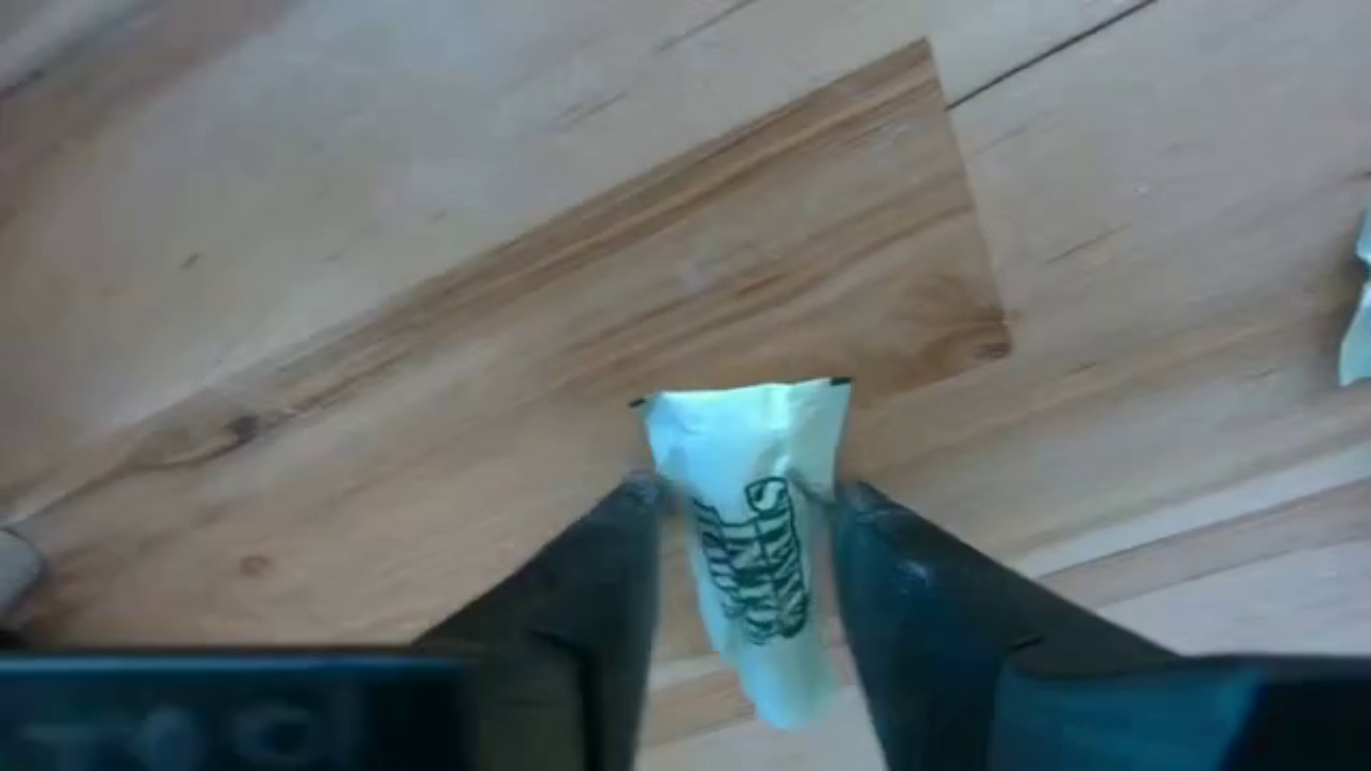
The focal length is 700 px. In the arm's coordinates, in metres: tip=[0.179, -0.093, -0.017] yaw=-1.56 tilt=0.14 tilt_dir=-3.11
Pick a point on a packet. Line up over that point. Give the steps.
Packet: pixel (744, 560)
Spot straight below the gripper: (754, 512)
Offset right in the image ≈ -0.003 m
Offset up in the image ≈ 0.003 m
Image right, in the arm's axes = (cos(yaw), sin(yaw)) = (cos(-1.56), sin(-1.56)) = (0.011, -1.000)
Image up, in the arm's axes = (-sin(yaw), cos(yaw)) = (1.000, 0.011)
Move = offset right · image right + offset up · image up = -0.003 · (0.011, -1.000) + 0.003 · (1.000, 0.011) = (0.003, 0.003) m
New position = tip + move = (0.179, -0.093) + (0.003, 0.003) = (0.182, -0.090) m
Distance to move = √(0.003² + 0.003²) = 0.004 m
Lined up to begin with (within 0.02 m)? 0.004 < 0.02, so yes
